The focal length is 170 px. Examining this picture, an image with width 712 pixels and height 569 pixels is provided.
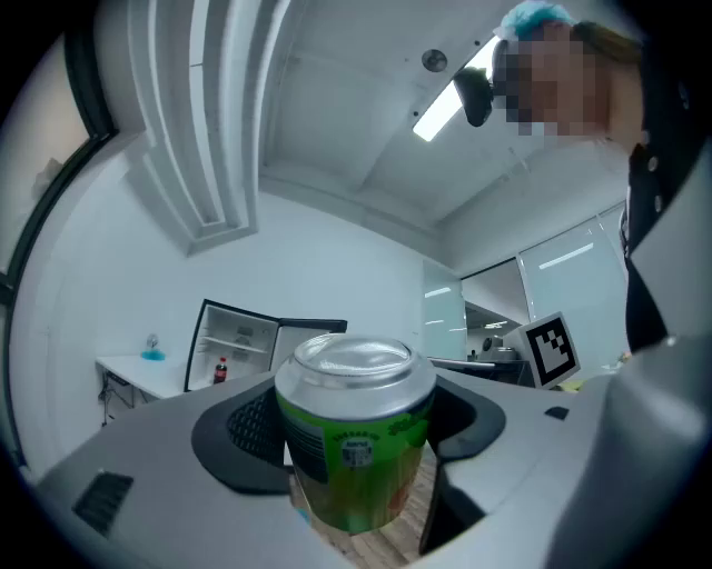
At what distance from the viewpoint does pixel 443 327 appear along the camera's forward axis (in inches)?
74.71

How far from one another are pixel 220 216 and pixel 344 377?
5.978 ft

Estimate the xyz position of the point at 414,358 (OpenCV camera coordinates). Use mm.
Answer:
(32, 40, 85)

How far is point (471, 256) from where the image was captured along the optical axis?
2.203 metres

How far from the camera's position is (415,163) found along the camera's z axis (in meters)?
1.860

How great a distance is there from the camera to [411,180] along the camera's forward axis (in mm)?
2104

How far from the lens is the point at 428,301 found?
6.297 ft

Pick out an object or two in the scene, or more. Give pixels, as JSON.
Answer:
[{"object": "green drink can", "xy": [355, 445]}]

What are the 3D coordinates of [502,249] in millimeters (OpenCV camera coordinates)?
(1963, -482, 1809)

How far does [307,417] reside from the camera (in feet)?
0.198

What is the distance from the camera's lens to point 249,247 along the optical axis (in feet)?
4.238

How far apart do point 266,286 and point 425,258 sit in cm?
191.1

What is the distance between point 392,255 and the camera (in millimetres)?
1914

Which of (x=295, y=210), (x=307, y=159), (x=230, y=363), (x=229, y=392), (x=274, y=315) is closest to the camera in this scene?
(x=229, y=392)

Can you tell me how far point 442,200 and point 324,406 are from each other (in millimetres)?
2972

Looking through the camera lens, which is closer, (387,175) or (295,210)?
(295,210)

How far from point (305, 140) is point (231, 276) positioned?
1.799 metres

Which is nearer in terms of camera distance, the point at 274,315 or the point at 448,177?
the point at 274,315
